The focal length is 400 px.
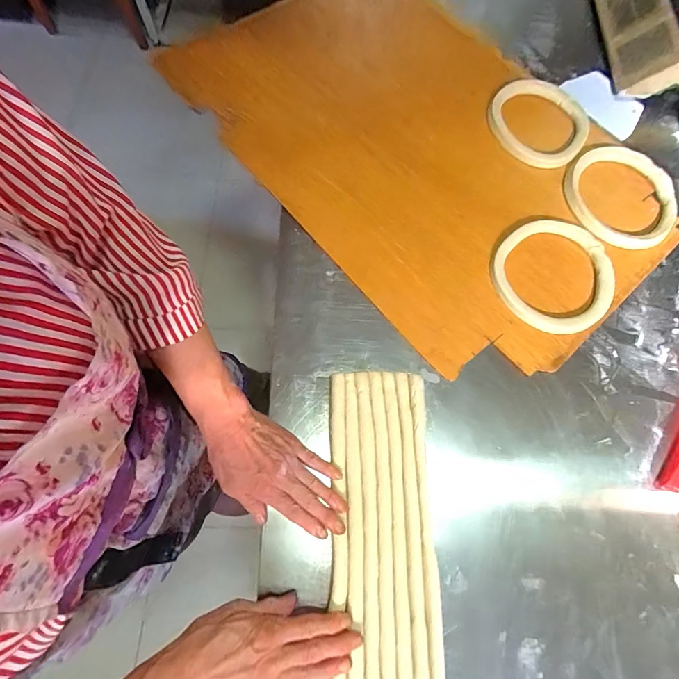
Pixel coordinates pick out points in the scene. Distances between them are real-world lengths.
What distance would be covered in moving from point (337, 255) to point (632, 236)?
475 mm

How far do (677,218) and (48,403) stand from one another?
85.3cm

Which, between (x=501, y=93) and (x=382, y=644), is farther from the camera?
(x=501, y=93)

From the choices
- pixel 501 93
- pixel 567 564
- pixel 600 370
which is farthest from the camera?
pixel 501 93

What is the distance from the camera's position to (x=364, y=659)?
403mm

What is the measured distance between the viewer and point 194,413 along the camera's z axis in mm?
410

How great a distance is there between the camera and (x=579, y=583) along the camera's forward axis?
1.508 feet

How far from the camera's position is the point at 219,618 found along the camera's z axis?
385 mm

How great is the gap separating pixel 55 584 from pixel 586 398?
1.885 feet

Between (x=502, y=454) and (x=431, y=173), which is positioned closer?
(x=502, y=454)

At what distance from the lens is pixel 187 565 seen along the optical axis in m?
1.145

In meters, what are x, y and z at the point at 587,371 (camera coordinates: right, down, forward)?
(0.344, 0.043, 0.537)

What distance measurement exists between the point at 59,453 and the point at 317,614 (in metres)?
0.320

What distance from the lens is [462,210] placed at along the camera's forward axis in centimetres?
59.1

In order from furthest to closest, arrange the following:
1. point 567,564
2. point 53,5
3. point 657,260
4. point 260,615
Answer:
point 53,5 > point 657,260 > point 567,564 > point 260,615

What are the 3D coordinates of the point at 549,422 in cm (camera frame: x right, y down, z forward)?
(27.7, 10.9, 51.5)

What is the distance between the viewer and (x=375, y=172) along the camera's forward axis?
2.009 ft

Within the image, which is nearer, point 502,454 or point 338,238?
point 502,454

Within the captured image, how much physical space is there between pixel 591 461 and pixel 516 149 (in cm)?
50.2

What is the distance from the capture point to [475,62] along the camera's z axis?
70.4cm

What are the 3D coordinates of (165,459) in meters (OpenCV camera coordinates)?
(-0.176, 0.121, 0.416)

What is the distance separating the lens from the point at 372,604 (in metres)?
0.422

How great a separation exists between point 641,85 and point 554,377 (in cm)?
61.7
